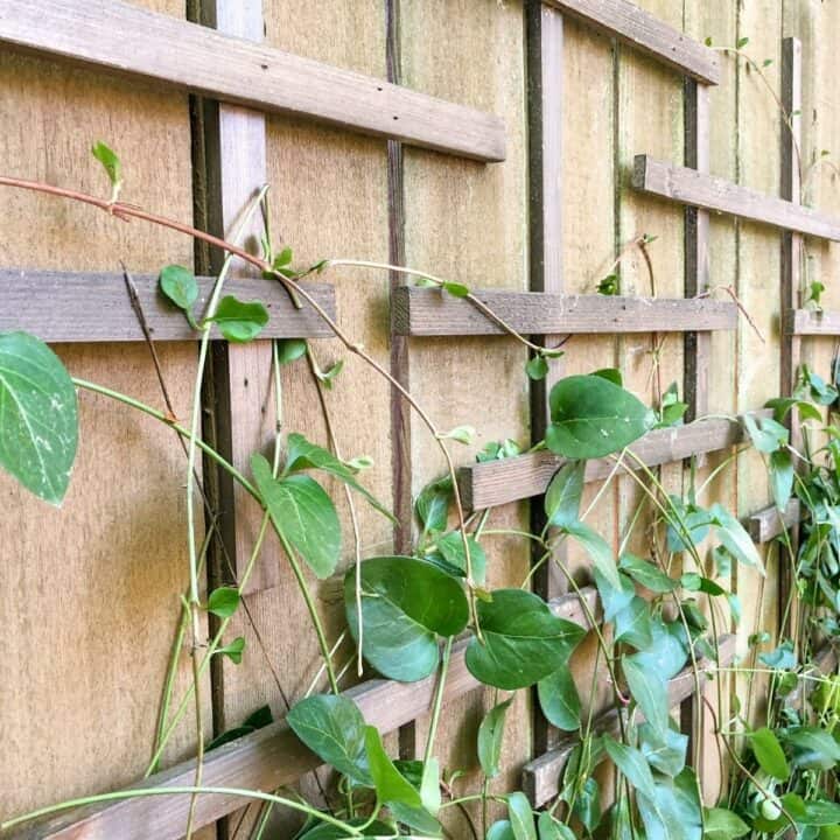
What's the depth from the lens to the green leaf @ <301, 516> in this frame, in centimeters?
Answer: about 88.6 cm
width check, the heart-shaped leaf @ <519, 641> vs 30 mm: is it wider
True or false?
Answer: true
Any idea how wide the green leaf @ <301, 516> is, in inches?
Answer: about 1.6 in
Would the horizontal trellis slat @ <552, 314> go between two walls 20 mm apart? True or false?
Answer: false
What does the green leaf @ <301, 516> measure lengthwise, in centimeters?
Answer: about 9.3 cm
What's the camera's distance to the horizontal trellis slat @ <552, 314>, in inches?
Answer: about 46.0 in
